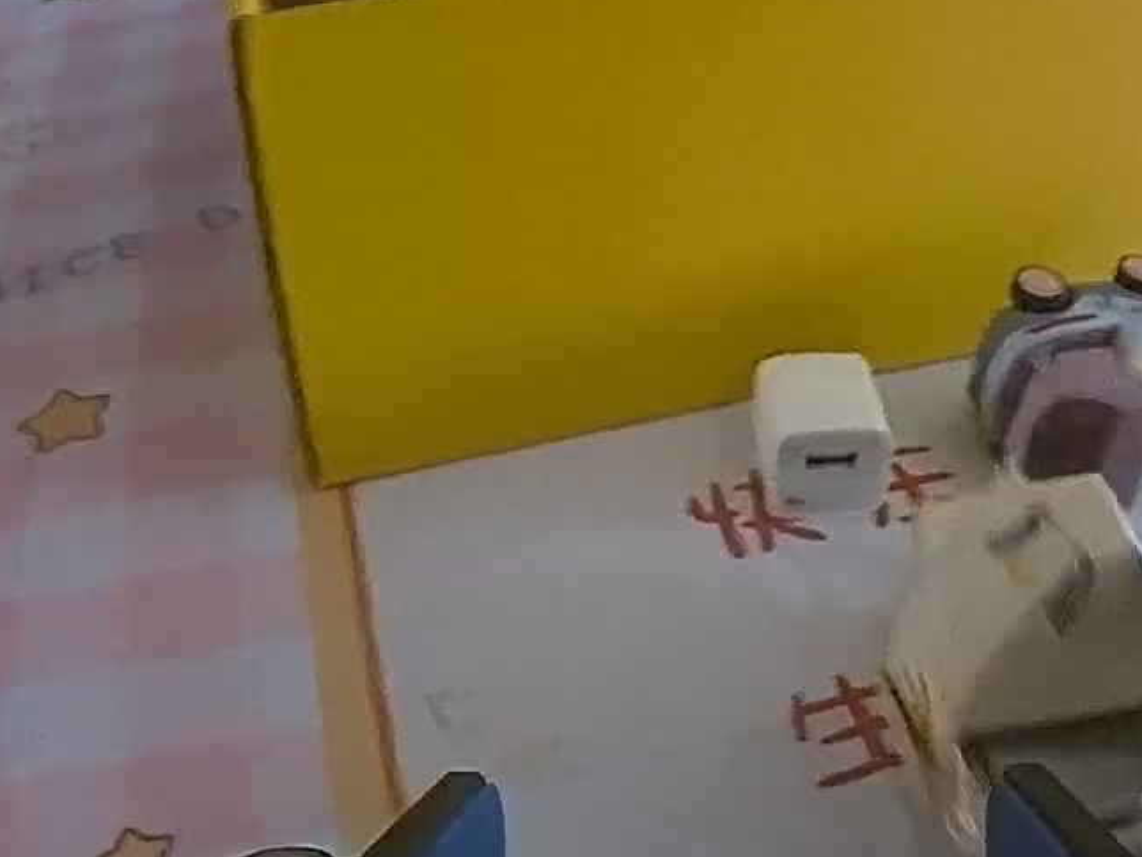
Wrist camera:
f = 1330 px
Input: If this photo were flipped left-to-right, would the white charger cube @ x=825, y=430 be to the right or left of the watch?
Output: right
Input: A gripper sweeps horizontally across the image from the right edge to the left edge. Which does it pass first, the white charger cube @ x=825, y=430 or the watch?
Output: the watch
